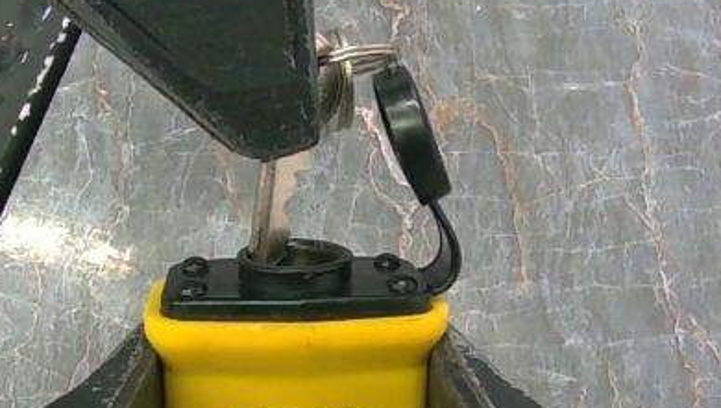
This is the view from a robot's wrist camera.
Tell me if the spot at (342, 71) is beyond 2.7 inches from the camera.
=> yes
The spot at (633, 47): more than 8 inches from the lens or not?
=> yes
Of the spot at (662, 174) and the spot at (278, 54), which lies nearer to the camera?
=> the spot at (278, 54)
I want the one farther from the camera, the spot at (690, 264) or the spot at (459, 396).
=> the spot at (690, 264)
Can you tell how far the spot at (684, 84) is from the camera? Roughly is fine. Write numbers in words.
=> twelve inches
